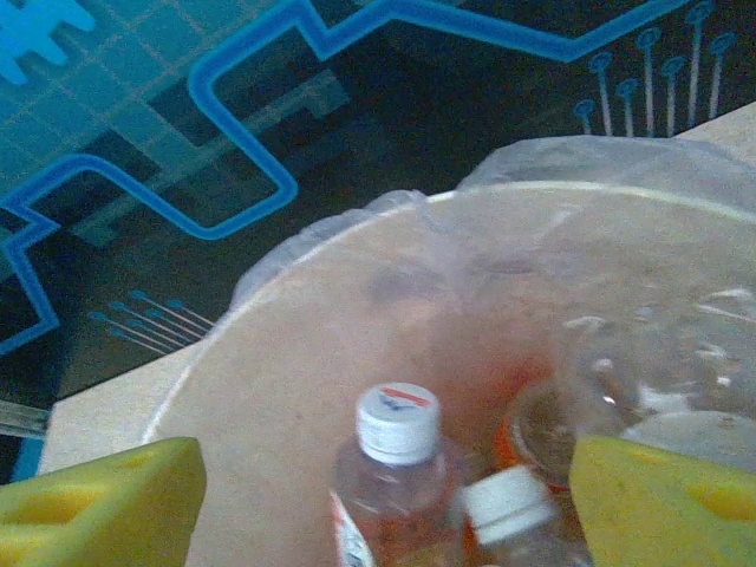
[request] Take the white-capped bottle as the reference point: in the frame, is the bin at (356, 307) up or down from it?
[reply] Up.
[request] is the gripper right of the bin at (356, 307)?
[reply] Yep.
